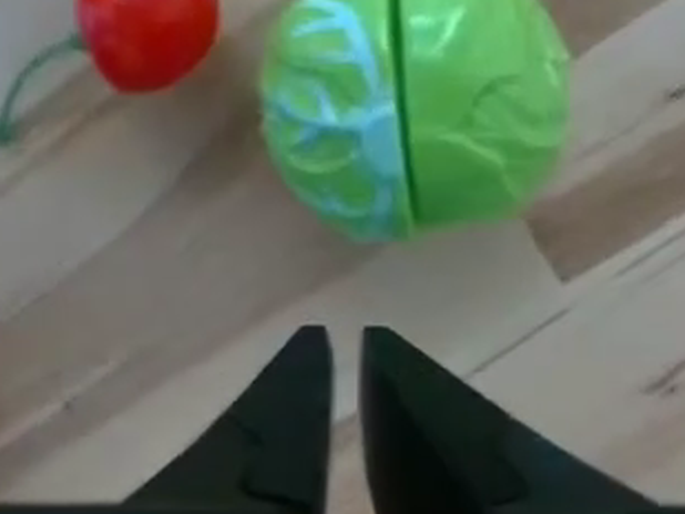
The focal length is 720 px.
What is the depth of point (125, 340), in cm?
16.4
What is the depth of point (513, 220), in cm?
15.7
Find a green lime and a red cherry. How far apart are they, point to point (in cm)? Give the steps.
Green lime: pixel (415, 96), depth: about 10.9 cm
Red cherry: pixel (149, 16), depth: about 12.3 cm
Gap across the image: about 4.6 cm
Depth gap = 12.3 - 10.9 = 1.4 cm
Straight-line distance = sqrt(gap across the image^2 + depth gap^2) = sqrt(4.6^2 + 1.4^2) = 4.8 cm
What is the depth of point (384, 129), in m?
0.111
